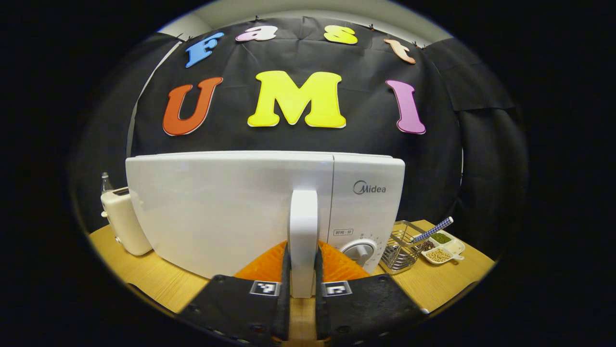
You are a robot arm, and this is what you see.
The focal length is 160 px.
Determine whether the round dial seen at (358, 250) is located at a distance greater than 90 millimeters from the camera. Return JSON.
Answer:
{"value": true}
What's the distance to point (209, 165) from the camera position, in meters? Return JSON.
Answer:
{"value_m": 0.114}
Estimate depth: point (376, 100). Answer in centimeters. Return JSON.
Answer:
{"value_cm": 47.5}
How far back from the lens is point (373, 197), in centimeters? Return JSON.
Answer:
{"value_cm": 12.1}
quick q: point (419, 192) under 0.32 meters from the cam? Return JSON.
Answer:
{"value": false}
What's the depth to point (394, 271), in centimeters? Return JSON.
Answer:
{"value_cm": 20.3}
